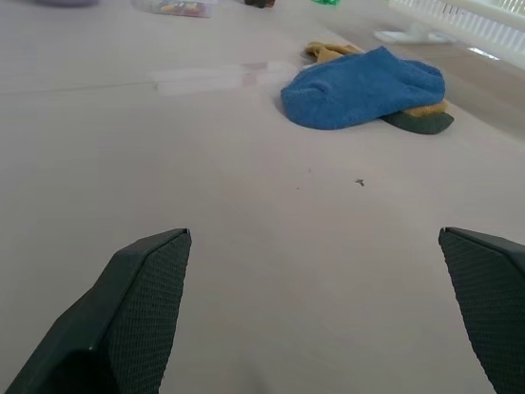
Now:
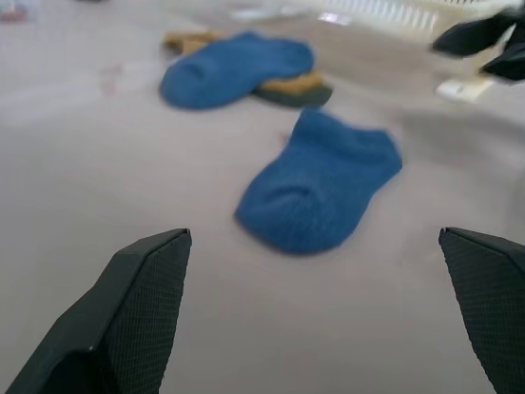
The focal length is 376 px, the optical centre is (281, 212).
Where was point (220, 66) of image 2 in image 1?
[346, 77]
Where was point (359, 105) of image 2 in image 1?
[477, 139]
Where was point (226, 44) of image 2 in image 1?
[359, 58]
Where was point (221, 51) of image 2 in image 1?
[351, 64]
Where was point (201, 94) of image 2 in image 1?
[321, 99]
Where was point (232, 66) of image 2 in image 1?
[358, 79]
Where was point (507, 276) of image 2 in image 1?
on the gripper
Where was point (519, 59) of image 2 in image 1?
out of view
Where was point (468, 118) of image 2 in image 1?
out of view
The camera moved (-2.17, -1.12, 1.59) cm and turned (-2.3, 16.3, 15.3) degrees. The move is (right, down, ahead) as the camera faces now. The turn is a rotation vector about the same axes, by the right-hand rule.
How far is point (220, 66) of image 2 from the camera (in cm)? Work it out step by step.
Match in image 1: (346, 77)
Lens distortion: small
Without the rotation = (346, 77) rotated by (2.3, -16.3, -15.3) degrees = (199, 61)
Parallax in x = 199 - 220 = -21 px
Pixels from centre = 199 - 281 = -82 px
Depth = (focal length × move right - pixels from centre × move ahead) / parallax = (376 × (-2.17) - (-82) × 1.59) / (-21) = (-815.92 - (-130.38)) / (-21) = -685.54 / (-21) = 32.6 cm
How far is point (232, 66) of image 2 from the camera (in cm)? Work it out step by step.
Match in image 1: (358, 79)
Lens distortion: small
Without the rotation = (358, 79) rotated by (2.3, -16.3, -15.3) degrees = (211, 61)
Parallax in x = 211 - 232 = -21 px
Pixels from centre = 211 - 281 = -70 px
Depth = (focal length × move right - pixels from centre × move ahead) / parallax = (376 × (-2.17) - (-70) × 1.59) / (-21) = (-815.92 - (-111.3)) / (-21) = -704.62 / (-21) = 33.6 cm
